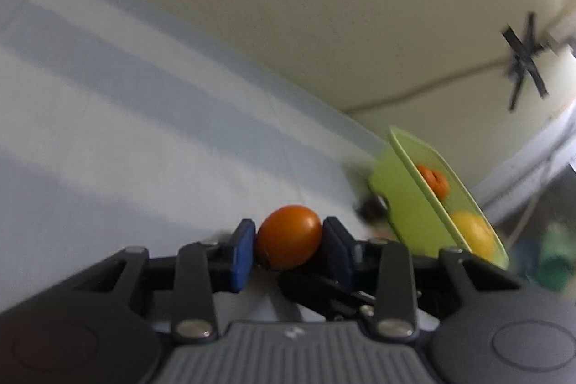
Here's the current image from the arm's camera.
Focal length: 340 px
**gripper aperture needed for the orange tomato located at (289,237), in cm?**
3.2

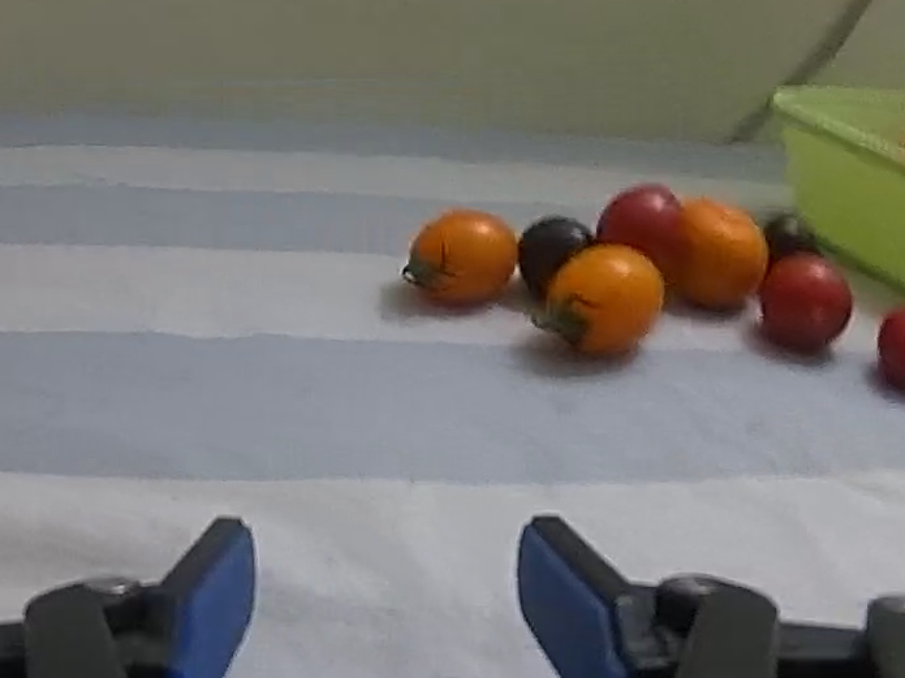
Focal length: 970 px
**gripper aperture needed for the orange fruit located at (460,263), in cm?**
3.1

